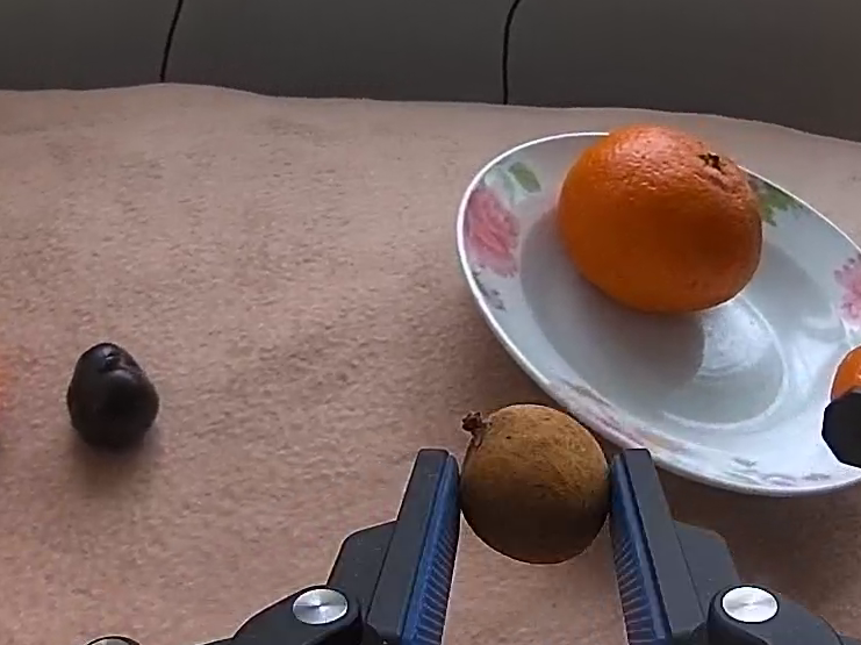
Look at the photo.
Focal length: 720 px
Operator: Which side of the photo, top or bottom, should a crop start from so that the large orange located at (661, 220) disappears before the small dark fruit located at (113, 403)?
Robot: Top.
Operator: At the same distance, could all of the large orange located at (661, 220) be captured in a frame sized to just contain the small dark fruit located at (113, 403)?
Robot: No.
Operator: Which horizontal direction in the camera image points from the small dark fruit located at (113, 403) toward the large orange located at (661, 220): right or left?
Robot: Right.
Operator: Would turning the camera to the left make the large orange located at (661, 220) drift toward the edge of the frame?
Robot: Yes.
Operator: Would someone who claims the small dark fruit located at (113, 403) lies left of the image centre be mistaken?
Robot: No.
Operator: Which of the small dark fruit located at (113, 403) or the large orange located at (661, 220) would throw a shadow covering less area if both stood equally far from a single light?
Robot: The small dark fruit.
